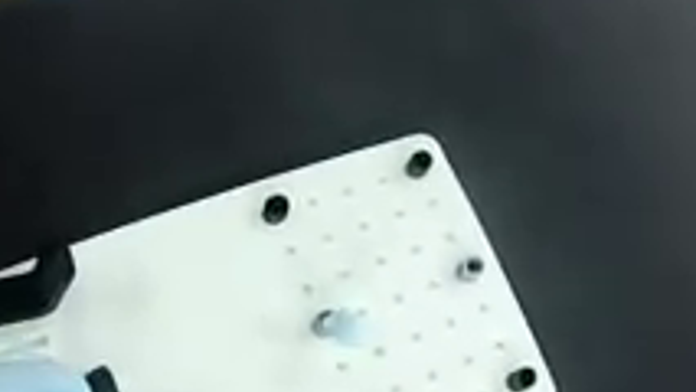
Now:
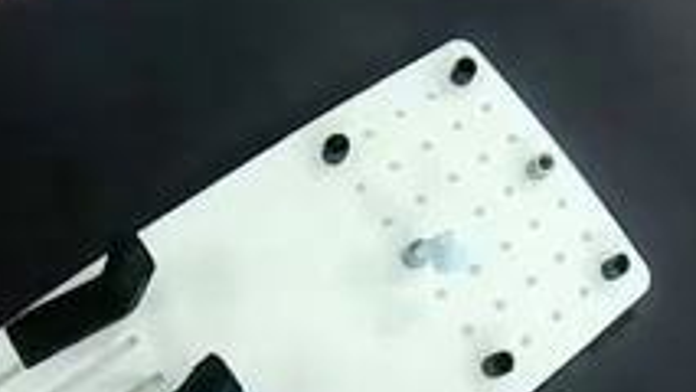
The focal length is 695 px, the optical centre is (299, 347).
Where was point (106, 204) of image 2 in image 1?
[59, 210]
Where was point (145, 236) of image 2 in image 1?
[77, 247]
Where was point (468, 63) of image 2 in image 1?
[425, 158]
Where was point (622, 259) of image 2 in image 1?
[529, 374]
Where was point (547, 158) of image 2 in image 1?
[478, 263]
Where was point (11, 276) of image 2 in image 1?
out of view
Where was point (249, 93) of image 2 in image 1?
[214, 140]
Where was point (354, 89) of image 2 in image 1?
[311, 158]
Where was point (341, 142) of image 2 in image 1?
[282, 204]
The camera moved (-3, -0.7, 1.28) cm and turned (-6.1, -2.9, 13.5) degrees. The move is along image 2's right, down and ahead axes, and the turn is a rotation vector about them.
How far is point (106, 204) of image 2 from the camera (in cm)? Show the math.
Same point in image 1: (59, 210)
Lens distortion: too large to triangulate
Depth: about 30.4 cm
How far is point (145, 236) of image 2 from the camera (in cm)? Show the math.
Same point in image 1: (77, 247)
Lens distortion: too large to triangulate
Depth: about 29.8 cm
